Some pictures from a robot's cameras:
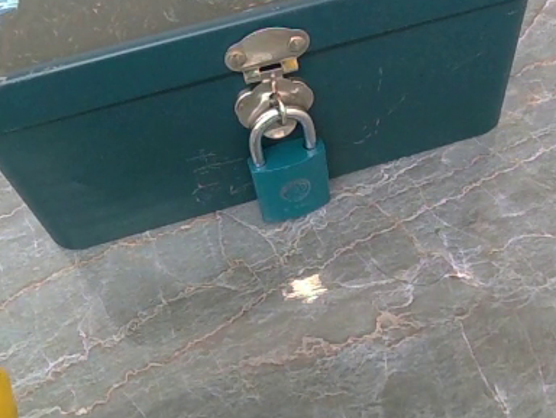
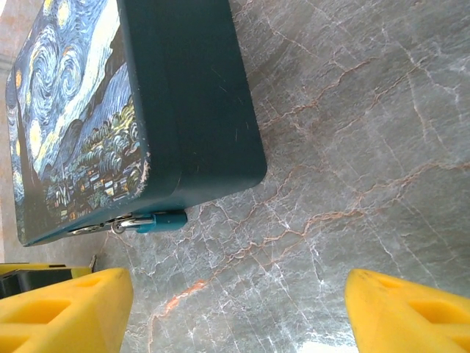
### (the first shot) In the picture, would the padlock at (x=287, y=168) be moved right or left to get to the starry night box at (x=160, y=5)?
left

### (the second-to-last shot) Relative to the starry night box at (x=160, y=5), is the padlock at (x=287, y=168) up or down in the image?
down

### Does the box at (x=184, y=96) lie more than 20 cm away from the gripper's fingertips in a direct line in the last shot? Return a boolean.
false

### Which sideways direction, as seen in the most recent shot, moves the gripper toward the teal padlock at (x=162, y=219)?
left

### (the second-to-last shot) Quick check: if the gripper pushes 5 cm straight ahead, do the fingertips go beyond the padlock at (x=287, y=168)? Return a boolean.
false

